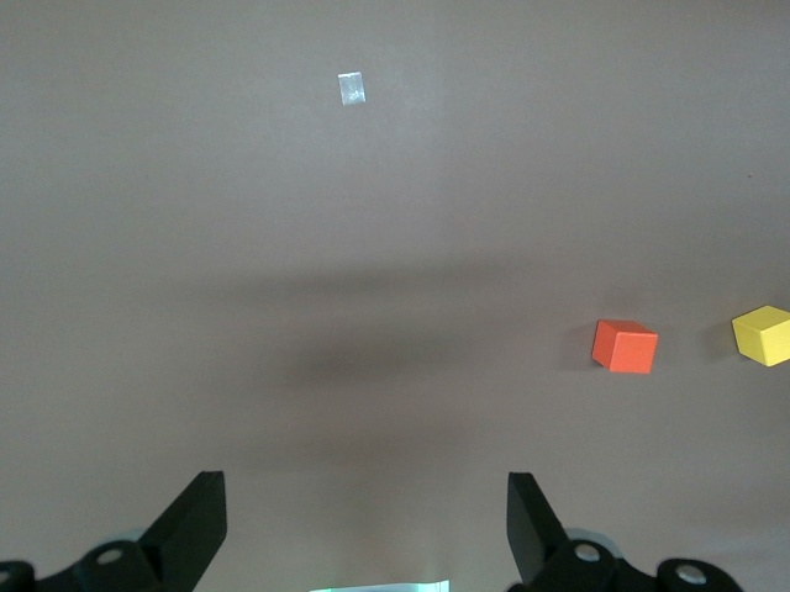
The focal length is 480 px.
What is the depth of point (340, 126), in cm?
50.5
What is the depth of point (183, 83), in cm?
48.3
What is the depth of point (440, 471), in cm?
62.1
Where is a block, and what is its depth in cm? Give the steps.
Position in the image: (760, 329)
Opposite edges: (760, 307), (760, 363)
Size in pixels = 363 - 307 = 56 px
Actual size ~ 6.9 cm
Depth = focal length * actual size / size in pixels = 480 * 6.9 / 56 = 59.1 cm
